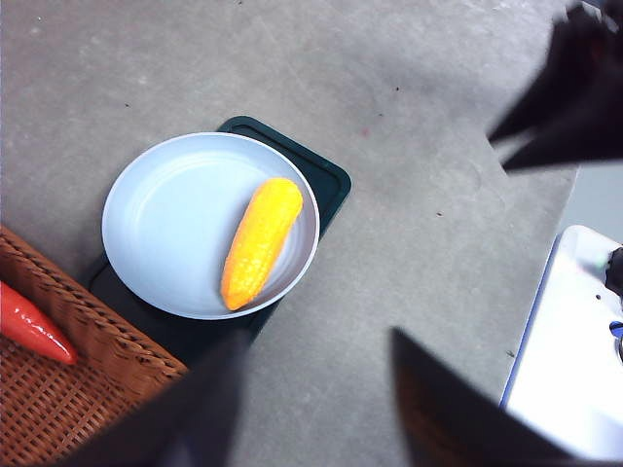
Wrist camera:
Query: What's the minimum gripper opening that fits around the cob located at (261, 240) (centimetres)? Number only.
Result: 4.8
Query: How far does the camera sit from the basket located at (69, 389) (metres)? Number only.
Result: 0.362
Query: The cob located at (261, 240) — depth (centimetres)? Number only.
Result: 42.4
